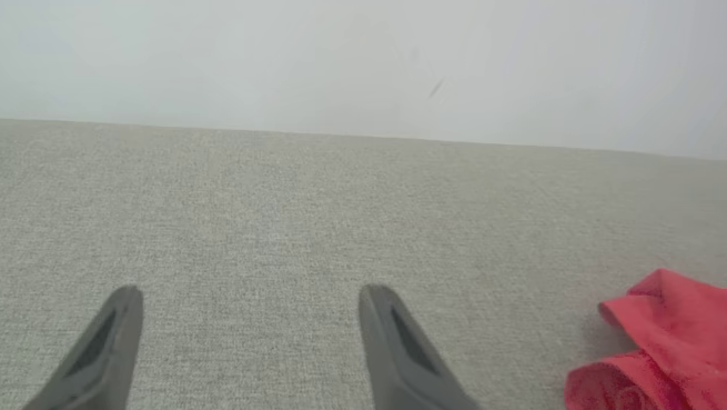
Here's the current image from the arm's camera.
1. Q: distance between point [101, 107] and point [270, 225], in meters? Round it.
0.37 m
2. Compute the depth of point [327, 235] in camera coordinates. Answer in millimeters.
284 mm
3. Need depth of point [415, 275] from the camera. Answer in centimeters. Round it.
27 cm
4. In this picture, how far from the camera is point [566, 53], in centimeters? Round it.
65 cm
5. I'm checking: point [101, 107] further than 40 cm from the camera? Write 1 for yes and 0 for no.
1
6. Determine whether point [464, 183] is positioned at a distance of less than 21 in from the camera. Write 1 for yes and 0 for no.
1
